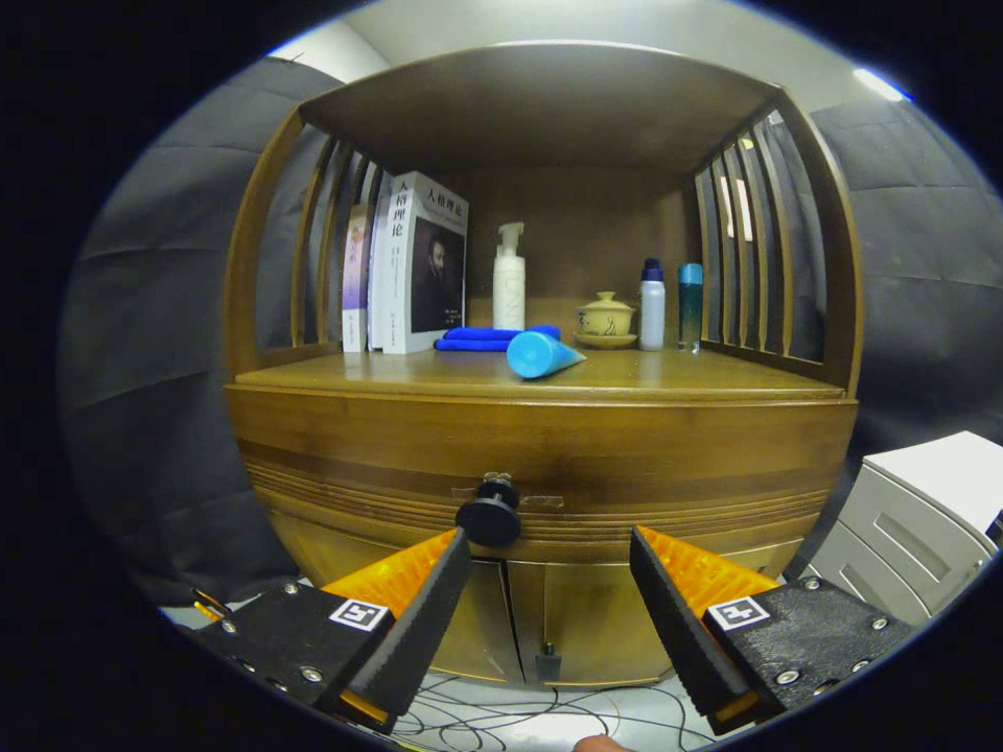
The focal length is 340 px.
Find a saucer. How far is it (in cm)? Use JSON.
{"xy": [598, 341], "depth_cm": 41.2}
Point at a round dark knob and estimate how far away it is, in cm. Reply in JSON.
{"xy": [486, 515], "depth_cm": 17.0}
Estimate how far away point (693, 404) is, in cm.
18.5
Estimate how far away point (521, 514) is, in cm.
20.5
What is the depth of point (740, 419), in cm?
18.4
